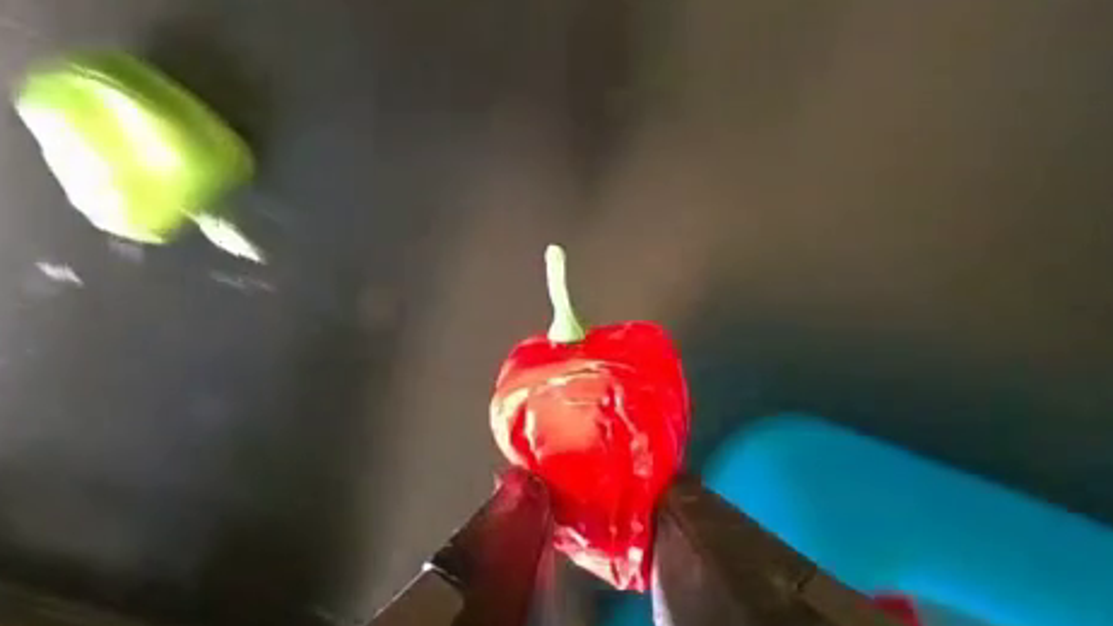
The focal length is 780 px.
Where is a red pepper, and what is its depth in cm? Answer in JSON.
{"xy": [589, 403], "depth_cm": 10.1}
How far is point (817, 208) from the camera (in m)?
0.171
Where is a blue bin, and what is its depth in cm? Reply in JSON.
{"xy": [1017, 574], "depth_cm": 15.6}
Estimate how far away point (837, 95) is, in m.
0.159
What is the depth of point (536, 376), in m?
0.102
